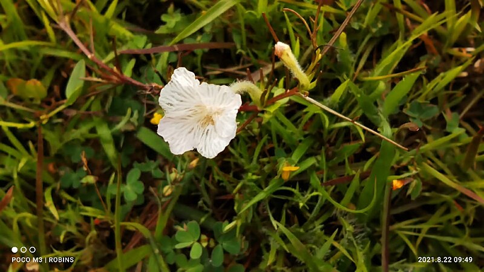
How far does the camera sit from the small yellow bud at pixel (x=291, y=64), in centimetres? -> 22.5 centimetres.
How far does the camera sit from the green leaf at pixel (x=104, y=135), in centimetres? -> 27.3 centimetres.
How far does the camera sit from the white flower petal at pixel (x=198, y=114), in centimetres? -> 23.1 centimetres.
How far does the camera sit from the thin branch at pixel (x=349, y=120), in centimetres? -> 23.9 centimetres.
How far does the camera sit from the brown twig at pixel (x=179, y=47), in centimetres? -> 27.1 centimetres.
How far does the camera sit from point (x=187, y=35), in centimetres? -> 26.8 centimetres.
